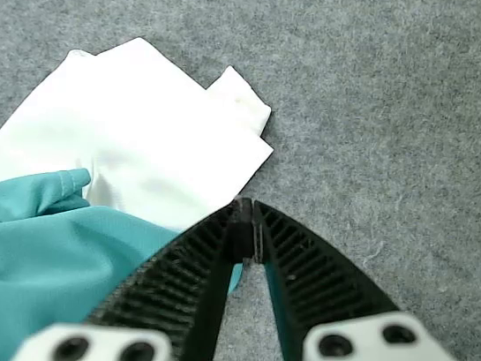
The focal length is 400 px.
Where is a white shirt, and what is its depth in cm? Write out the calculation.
Position in the image: (146, 145)
Opposite edges: (26, 98), (262, 162)
Apparent size = √((262 - 26)² + (162 - 98)²) = 245 px
Actual size ≈ 14.1 cm
Distance = focal length × actual size / apparent size = 400 × 14.1 / 245 = 23.0 cm
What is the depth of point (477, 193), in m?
0.246
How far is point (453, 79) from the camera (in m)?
0.244
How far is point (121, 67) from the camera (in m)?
0.232
